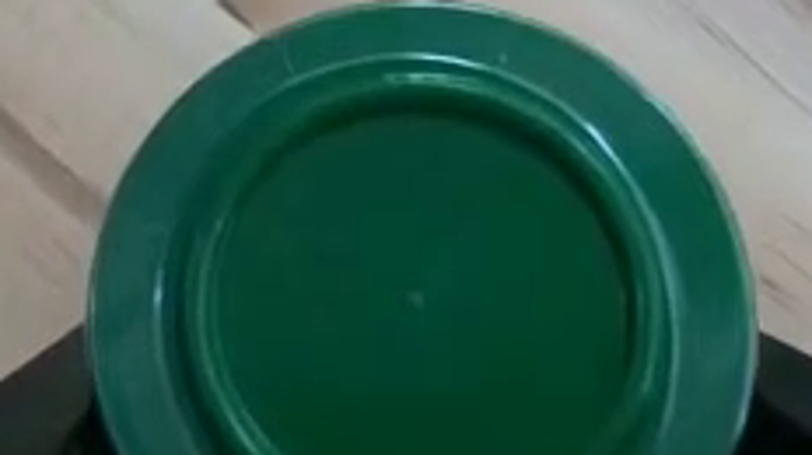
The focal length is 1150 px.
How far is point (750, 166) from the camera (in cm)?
18.7
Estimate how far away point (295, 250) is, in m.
0.076
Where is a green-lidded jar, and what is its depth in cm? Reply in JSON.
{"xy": [425, 299], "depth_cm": 7.4}
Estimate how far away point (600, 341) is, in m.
0.073
